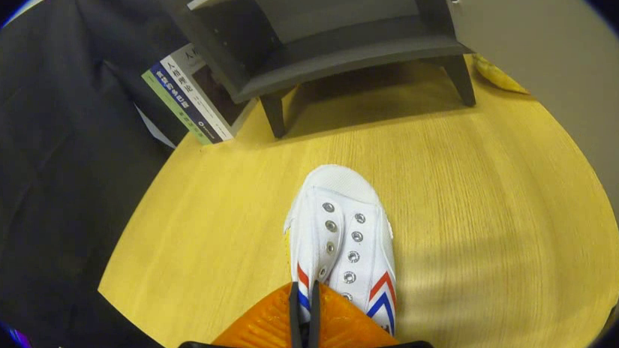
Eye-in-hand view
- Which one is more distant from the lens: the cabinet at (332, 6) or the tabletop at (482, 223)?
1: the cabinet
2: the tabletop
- 1: the cabinet
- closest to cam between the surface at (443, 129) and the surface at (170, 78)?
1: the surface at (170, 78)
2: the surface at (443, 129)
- 2: the surface at (443, 129)
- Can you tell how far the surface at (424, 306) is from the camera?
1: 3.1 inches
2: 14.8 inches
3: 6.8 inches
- 3: 6.8 inches
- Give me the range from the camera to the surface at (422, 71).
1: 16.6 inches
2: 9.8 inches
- 1: 16.6 inches
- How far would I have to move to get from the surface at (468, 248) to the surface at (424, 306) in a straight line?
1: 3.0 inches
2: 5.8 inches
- 1: 3.0 inches
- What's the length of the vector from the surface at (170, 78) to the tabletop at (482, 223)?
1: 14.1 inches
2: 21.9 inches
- 2: 21.9 inches
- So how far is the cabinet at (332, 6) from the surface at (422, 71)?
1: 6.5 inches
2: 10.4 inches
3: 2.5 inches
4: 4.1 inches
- 2: 10.4 inches
